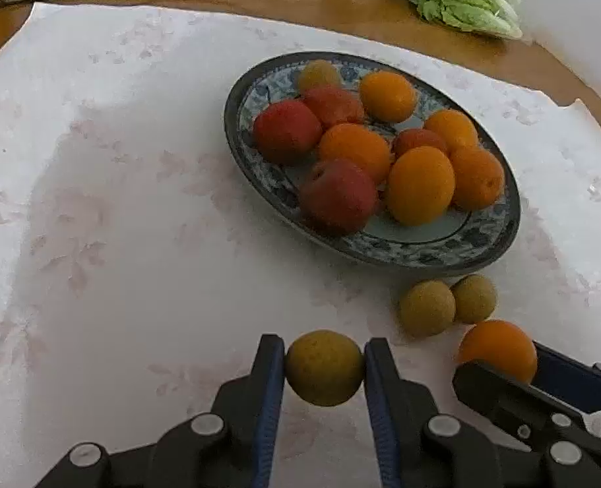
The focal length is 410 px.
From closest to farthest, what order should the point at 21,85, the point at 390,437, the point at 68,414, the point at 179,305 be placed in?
the point at 390,437
the point at 68,414
the point at 179,305
the point at 21,85

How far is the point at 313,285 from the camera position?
0.171 m

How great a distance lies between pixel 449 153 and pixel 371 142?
0.064m

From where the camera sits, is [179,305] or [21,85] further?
[21,85]

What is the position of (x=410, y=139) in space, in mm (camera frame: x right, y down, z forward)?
(57, -54, 201)

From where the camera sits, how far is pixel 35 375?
11.8cm

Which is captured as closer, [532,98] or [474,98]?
[474,98]

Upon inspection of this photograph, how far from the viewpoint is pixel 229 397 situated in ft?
0.295

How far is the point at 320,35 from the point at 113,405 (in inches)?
12.22

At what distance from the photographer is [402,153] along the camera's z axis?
20.2 centimetres

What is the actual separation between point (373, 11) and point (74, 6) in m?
0.314

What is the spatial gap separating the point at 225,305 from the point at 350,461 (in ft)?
0.249

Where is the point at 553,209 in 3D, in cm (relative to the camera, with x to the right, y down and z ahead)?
(18.3, -2.5, 25.3)

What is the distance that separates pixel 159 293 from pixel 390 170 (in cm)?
11.6

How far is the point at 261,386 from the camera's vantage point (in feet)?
0.307

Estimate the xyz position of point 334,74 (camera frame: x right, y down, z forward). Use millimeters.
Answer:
(19, -99, 222)

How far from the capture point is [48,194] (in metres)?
0.162

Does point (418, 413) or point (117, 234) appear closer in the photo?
point (418, 413)

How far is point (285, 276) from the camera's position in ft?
0.558

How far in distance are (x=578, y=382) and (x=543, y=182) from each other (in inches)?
7.40

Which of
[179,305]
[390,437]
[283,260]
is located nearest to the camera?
[390,437]

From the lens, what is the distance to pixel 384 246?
0.184 meters

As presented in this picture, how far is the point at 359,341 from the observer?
0.528 feet
